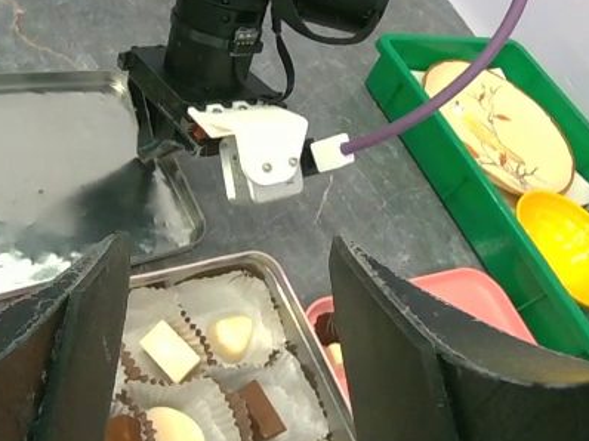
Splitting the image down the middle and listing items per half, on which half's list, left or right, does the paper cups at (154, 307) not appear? Right
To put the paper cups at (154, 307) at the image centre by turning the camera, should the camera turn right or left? Left
